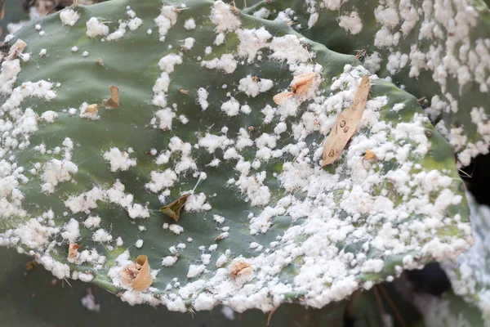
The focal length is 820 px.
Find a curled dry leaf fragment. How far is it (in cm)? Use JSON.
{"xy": [345, 124], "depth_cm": 43.4}
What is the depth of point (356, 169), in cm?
41.9
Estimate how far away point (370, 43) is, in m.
0.477
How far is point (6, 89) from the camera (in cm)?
48.4
